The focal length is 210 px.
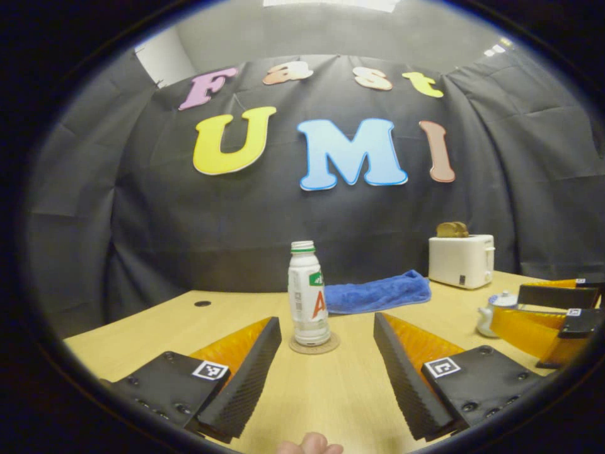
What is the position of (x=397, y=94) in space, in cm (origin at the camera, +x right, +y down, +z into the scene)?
(42.6, -71.7, 67.5)

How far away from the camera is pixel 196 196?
0.727 metres

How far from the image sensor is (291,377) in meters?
0.209

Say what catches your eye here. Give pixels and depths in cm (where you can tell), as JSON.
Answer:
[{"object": "wooden table", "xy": [328, 390]}, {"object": "teapot", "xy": [486, 323]}, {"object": "water bottle", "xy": [309, 295]}, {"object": "round coaster", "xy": [314, 349], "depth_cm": 28.3}]

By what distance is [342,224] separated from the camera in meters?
0.670

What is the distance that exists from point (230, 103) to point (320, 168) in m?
0.595

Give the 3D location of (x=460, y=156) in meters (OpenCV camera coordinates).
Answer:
(0.685, -0.365, 0.634)

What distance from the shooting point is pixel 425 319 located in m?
0.320

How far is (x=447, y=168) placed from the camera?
0.640 m

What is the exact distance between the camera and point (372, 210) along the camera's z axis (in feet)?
2.175

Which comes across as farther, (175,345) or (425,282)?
(425,282)

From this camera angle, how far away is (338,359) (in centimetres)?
24.7

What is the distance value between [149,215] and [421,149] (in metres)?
1.241

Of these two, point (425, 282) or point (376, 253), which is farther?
point (376, 253)

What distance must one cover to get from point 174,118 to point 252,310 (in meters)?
1.114

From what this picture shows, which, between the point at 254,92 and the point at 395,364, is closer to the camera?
the point at 395,364

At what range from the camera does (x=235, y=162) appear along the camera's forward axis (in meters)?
0.715

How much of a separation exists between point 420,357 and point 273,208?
0.664 meters
